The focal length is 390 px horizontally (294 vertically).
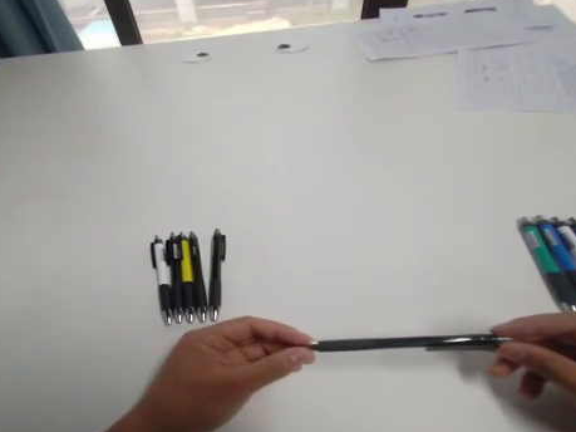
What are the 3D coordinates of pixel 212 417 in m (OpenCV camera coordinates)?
(-0.049, 0.174, 0.230)

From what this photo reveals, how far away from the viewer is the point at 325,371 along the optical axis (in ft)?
1.02

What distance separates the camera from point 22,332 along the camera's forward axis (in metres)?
0.34

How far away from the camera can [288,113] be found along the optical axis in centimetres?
64.8

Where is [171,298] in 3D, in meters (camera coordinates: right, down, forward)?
(-0.112, 0.105, 0.353)

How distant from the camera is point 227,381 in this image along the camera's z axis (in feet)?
0.77

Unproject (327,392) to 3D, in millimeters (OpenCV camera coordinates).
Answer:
(31, 185, 296)

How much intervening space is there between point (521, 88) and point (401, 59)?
21.4 cm

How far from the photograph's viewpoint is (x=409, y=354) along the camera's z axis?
1.055ft

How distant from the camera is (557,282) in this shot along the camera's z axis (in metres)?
0.38

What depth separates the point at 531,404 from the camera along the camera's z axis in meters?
0.28

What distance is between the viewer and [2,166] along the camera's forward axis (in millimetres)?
574

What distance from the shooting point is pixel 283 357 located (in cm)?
25.7
